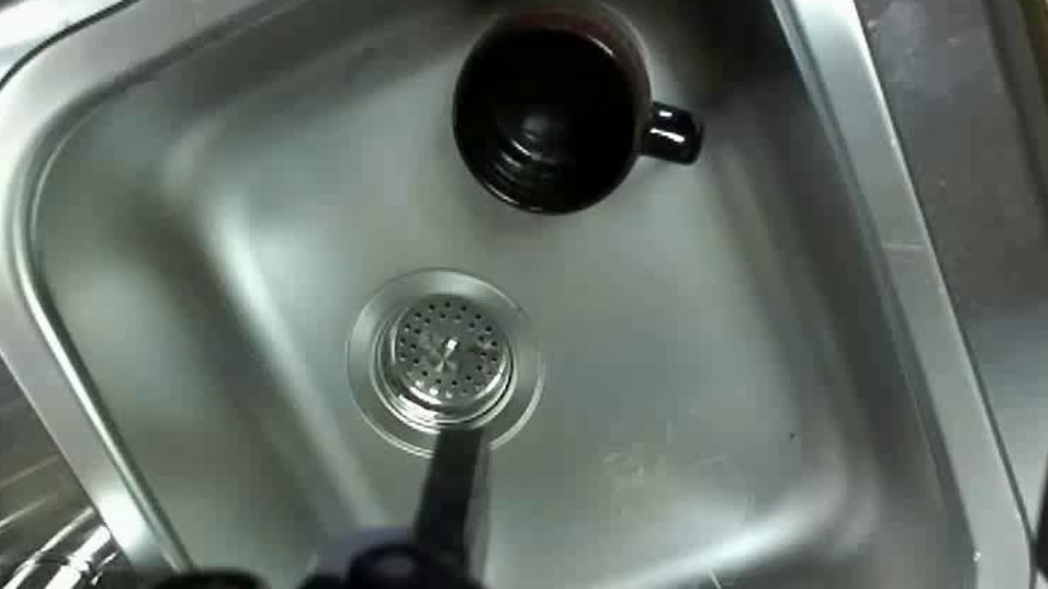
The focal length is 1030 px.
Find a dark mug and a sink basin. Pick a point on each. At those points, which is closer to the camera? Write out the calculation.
Dark mug: pixel (558, 112), depth ≈ 48.1 cm
Sink basin: pixel (244, 257), depth ≈ 62.3 cm
Comparison: 48.1 < 62.3
Answer: dark mug
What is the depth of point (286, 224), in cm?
61.4
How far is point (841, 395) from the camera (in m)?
0.620
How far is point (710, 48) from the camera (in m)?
0.535
